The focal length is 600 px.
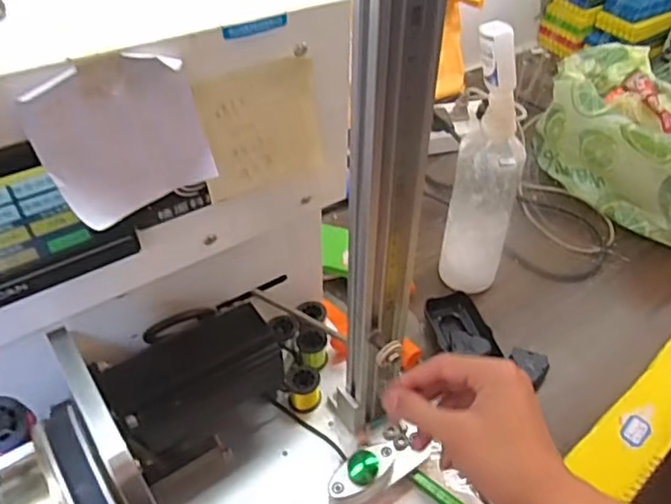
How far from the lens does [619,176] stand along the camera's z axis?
0.68 metres

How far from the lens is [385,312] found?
1.343ft

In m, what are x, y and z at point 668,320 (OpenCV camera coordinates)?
(0.356, 0.073, 0.591)

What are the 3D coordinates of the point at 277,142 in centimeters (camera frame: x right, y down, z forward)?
(-3.3, -6.7, 36.9)

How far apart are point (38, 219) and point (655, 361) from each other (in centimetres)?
53.6

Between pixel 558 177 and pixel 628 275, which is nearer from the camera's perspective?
pixel 628 275

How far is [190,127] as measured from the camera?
324 mm

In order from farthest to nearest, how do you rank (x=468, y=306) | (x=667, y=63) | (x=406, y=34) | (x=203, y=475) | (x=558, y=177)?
(x=667, y=63), (x=558, y=177), (x=468, y=306), (x=203, y=475), (x=406, y=34)

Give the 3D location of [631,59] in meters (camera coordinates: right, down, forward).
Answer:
(0.404, -0.264, 0.757)

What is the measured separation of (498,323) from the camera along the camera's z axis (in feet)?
2.02

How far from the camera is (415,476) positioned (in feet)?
1.60

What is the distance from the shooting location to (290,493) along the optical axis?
0.47 meters

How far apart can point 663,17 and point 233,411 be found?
943 mm

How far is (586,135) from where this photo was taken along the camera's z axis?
2.216 ft

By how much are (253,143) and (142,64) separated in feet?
0.26

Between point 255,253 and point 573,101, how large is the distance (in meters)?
0.45

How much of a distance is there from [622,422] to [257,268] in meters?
0.35

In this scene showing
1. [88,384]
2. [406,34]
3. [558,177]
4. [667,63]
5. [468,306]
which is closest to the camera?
[406,34]

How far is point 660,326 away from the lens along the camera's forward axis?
0.59 meters

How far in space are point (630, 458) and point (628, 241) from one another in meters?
0.28

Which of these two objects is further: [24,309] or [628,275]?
[628,275]

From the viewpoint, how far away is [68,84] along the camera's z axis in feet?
0.93

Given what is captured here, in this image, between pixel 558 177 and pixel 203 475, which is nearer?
pixel 203 475
